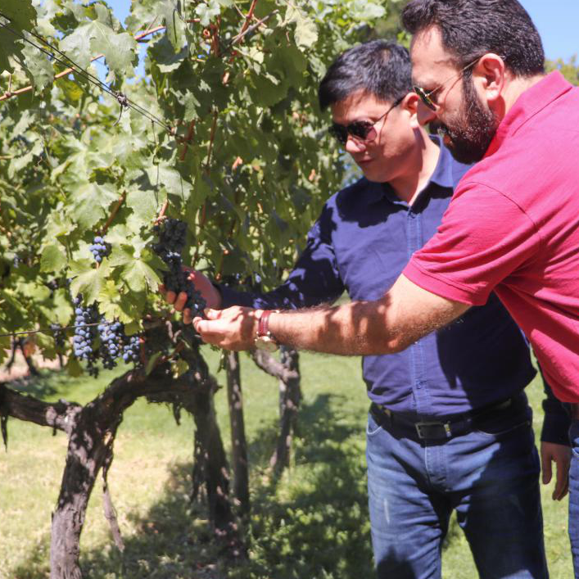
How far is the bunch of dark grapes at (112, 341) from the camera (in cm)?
257.4
